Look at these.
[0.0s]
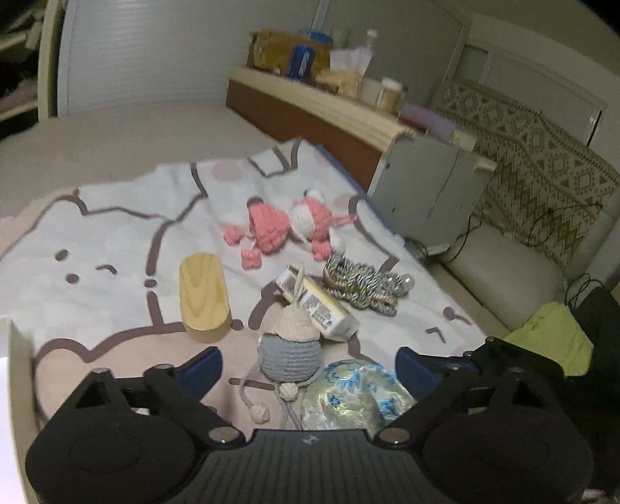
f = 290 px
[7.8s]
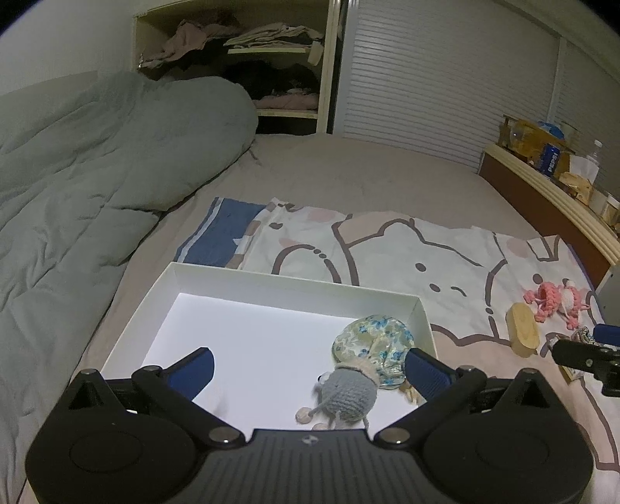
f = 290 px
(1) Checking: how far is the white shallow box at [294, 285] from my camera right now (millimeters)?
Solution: 338
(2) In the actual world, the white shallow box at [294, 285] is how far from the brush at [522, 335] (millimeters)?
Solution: 327
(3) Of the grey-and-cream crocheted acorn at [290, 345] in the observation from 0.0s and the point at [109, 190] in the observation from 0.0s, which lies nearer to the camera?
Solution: grey-and-cream crocheted acorn at [290, 345] in the observation from 0.0s
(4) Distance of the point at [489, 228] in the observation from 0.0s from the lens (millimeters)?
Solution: 896
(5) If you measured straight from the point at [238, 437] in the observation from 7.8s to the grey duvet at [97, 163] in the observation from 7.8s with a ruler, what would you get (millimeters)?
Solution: 599
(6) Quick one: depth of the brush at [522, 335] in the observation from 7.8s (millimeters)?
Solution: 324
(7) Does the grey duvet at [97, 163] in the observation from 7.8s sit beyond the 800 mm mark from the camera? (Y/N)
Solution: N
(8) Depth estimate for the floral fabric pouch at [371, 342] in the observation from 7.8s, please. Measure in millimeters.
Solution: 298
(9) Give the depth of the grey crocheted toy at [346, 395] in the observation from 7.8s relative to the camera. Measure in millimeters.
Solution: 232
